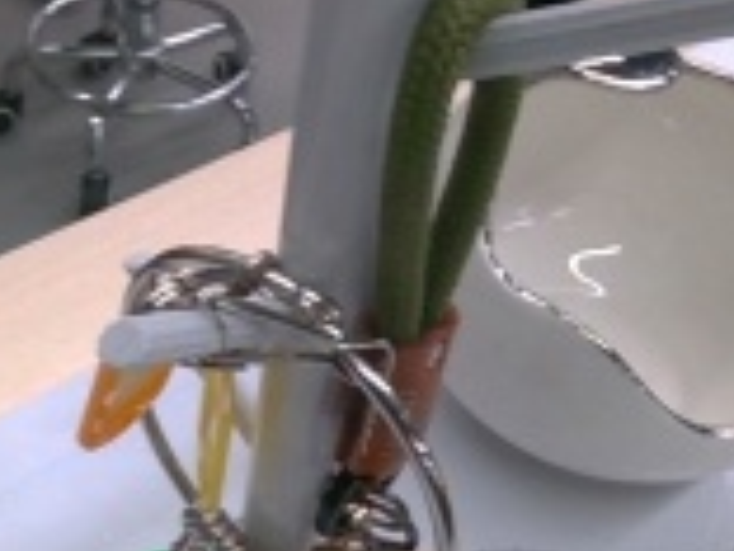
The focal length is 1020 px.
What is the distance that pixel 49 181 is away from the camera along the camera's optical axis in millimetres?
1362

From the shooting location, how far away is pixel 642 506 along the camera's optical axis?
0.319m

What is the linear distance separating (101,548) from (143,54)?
47.10 inches

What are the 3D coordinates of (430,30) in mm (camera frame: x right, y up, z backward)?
(8, 32, -135)

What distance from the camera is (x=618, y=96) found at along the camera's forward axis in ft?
1.038

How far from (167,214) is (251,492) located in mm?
222

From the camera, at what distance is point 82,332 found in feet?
1.188

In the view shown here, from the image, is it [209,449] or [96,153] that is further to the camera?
[96,153]

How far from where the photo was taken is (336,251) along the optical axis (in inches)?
6.61

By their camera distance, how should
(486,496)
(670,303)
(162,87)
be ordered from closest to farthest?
(486,496) → (670,303) → (162,87)

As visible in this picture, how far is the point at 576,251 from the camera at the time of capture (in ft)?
1.170

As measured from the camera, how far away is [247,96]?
1571 millimetres

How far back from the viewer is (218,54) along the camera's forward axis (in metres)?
1.603

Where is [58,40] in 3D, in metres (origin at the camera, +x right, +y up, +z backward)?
(-0.474, 0.361, -1.537)

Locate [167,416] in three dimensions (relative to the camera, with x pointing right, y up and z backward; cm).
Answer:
(-6.6, -4.6, -32.8)

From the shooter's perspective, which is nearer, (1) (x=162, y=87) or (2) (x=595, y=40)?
(2) (x=595, y=40)

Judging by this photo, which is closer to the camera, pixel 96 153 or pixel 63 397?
pixel 63 397

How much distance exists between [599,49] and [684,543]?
0.731 ft

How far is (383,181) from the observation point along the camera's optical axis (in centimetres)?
14.9

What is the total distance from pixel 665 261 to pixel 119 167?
1147 mm

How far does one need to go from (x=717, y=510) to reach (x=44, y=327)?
0.234 metres

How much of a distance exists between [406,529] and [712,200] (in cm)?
17.4

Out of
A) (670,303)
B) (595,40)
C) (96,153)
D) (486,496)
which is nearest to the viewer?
(595,40)
